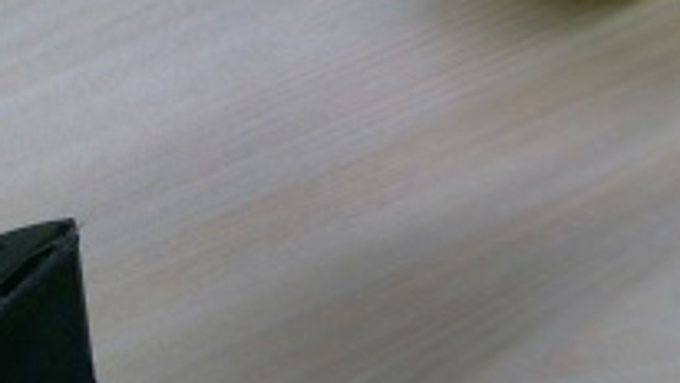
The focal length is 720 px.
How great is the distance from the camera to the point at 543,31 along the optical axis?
7.34 inches

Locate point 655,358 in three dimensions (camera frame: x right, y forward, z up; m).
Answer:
(0.078, 0.171, -0.041)

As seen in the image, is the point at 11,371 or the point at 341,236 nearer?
the point at 11,371

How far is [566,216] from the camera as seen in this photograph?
0.18 metres

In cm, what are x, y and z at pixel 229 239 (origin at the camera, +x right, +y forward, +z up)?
(-2.7, 17.8, -1.2)

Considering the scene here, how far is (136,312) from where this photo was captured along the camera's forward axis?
176 mm

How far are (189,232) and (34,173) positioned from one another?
0.137 ft

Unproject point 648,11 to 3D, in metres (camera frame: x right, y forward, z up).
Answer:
(0.082, 0.187, 0.048)

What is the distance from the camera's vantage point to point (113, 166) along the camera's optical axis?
0.597 ft

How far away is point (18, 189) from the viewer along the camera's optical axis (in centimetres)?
18.1

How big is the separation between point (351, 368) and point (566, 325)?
0.05 metres

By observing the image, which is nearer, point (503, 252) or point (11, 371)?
point (11, 371)

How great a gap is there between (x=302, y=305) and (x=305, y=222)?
0.067 feet

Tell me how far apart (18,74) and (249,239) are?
0.240 feet

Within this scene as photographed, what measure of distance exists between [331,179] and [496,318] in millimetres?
53

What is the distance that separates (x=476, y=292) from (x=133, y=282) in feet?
0.28

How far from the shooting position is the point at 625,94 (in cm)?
18.3

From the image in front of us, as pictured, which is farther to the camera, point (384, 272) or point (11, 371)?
point (384, 272)

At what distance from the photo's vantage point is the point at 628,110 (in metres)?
0.18

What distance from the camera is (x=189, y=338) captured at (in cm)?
17.4

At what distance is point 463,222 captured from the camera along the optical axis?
178 millimetres
